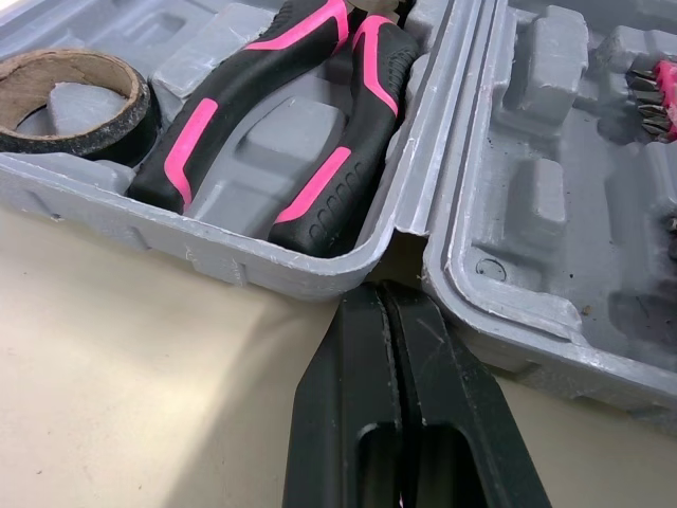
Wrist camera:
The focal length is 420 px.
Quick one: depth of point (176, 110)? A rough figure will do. 110 mm
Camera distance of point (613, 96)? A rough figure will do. 139 mm
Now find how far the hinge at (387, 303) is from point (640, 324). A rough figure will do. 63 mm
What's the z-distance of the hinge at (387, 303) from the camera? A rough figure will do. 81 mm
